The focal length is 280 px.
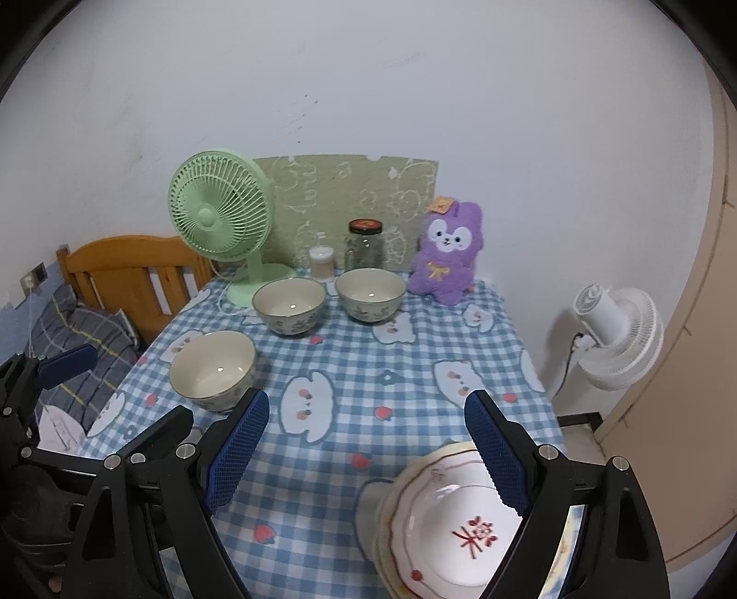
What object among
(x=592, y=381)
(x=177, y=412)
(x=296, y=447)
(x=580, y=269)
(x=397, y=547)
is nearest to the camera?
(x=177, y=412)

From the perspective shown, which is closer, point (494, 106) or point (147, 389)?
point (147, 389)

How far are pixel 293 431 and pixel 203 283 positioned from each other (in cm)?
56.9

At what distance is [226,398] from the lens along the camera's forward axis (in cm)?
29.5

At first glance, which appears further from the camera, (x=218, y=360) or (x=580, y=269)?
(x=580, y=269)

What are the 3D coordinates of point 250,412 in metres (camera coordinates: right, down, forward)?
(-0.043, 0.035, 0.094)

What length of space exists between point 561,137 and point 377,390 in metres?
0.69

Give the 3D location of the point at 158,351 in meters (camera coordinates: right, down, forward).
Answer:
(-0.390, 0.065, 0.426)

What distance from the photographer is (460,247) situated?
0.54m

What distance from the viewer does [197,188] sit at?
0.37m

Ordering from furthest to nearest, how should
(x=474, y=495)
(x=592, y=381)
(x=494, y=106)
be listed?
1. (x=592, y=381)
2. (x=494, y=106)
3. (x=474, y=495)

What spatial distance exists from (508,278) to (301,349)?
0.55 meters

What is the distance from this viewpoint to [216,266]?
2.317ft

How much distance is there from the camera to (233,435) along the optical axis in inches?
3.15

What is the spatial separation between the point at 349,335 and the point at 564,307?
660mm

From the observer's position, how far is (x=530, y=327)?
75.4cm

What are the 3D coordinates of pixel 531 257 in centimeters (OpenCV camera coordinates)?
(42.6, -15.4, 63.2)

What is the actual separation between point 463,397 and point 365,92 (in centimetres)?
60.2

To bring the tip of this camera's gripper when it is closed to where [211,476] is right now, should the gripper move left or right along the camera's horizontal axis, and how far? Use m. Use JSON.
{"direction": "left", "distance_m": 0.045}

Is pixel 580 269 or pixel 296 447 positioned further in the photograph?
pixel 580 269

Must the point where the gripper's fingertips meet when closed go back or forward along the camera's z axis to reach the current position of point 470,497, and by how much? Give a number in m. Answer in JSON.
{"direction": "forward", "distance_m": 0.107}

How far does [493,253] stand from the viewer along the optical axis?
64.0 centimetres

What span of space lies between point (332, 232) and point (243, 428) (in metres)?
0.61

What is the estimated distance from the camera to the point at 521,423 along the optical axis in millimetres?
339

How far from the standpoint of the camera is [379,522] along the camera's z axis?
210mm

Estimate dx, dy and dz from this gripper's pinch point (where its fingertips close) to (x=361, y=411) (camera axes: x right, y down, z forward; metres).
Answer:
(-0.007, 0.090, 0.237)

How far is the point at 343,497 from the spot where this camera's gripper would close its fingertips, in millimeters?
211
